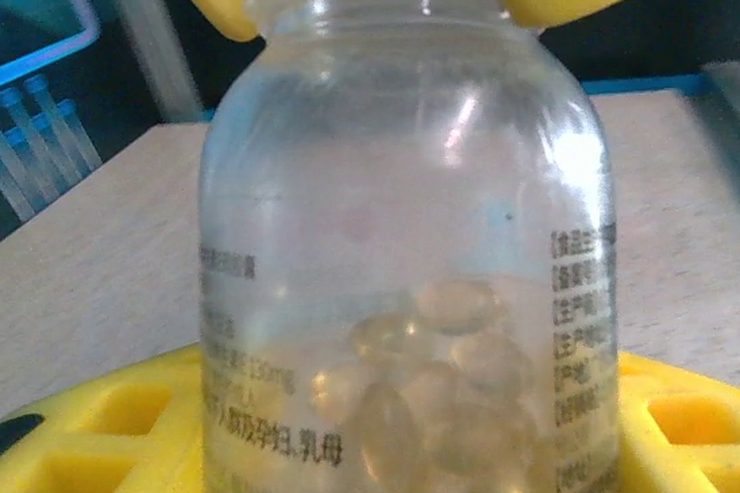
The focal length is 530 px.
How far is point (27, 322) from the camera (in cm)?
42.4
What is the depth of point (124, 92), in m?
0.725
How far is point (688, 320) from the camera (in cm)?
31.6
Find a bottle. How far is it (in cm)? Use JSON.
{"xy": [405, 255], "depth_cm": 5.1}
